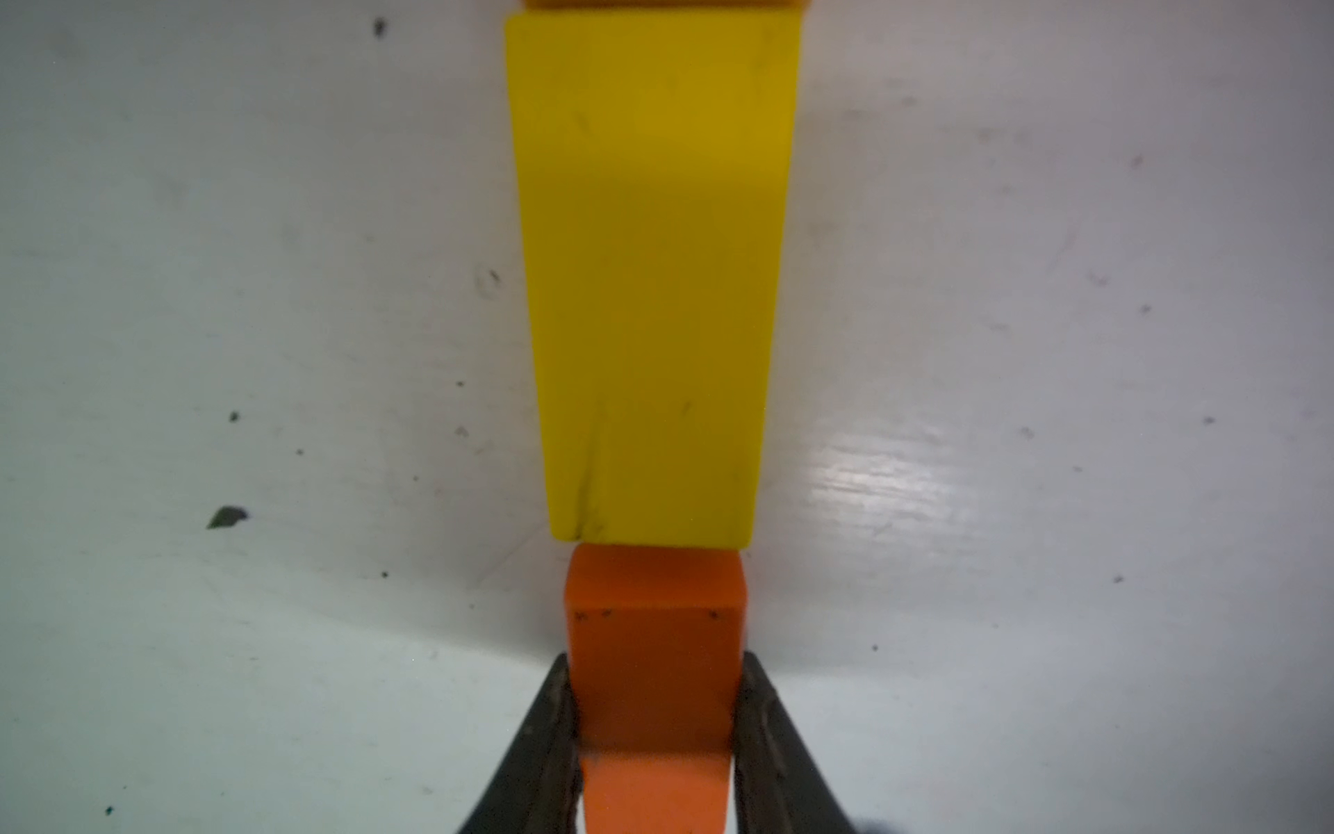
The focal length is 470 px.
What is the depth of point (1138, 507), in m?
0.076
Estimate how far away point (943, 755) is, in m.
0.103
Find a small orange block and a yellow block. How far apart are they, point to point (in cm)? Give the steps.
Small orange block: at (653, 649), depth ~ 7.9 cm
Yellow block: at (649, 288), depth ~ 5.6 cm
Offset across the image ~ 5.1 cm
Depth offset = 7.9 - 5.6 = 2.3 cm
Total distance = sqrt(offset across the image**2 + depth offset**2) = sqrt(5.1**2 + 2.3**2) = 5.6 cm
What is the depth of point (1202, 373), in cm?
6.8
